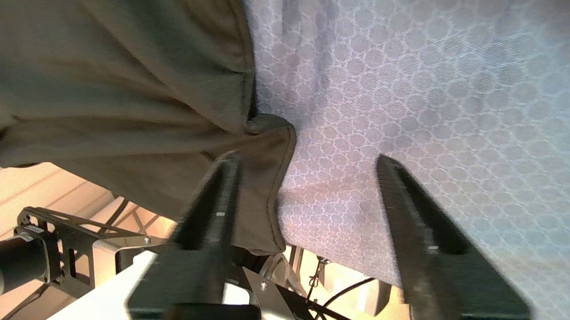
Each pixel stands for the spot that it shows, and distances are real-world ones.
What is the direct line distance between the spot at x=238, y=52 and the spot at x=419, y=158?
0.095 m or so.
Measured from the camera, is the spot at x=128, y=282 farther than the spot at x=302, y=166? Answer yes or no.
Yes
In terms of distance from the camera, by what margin does the spot at x=256, y=281 exceed the spot at x=395, y=132?
About 0.264 m further away.
Need the farther of the spot at x=555, y=42 and the spot at x=238, y=52 from the camera.
I'd go with the spot at x=238, y=52.
Find out if the spot at x=419, y=158 is farther than 0.28 m from the camera
Answer yes or no.
No
